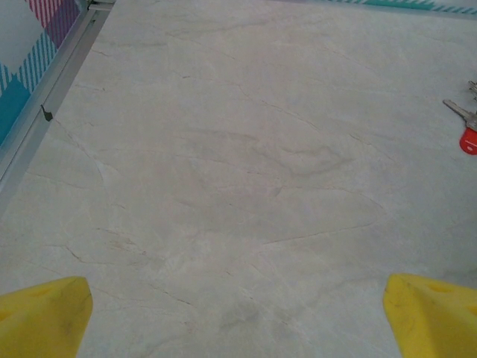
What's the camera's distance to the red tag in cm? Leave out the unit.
30.2
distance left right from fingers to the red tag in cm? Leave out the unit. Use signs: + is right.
+24.6
